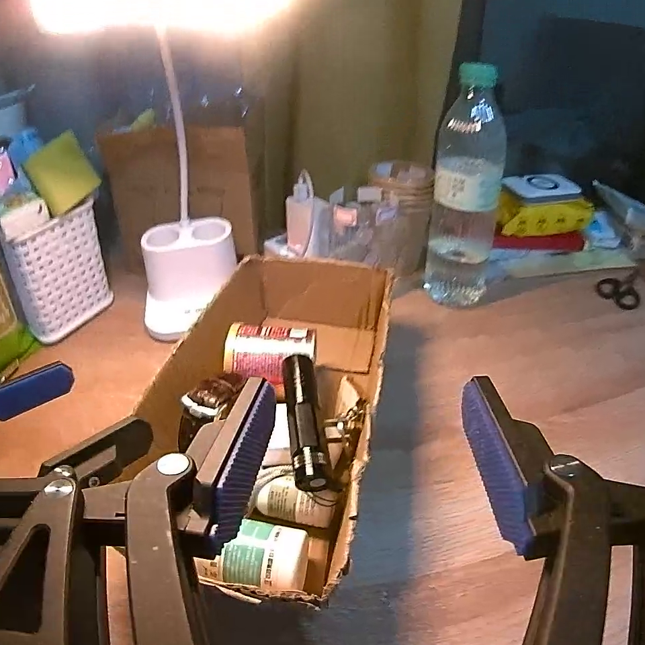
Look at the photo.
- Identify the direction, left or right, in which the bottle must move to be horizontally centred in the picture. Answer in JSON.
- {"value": "left"}
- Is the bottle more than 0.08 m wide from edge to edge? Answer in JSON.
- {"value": false}
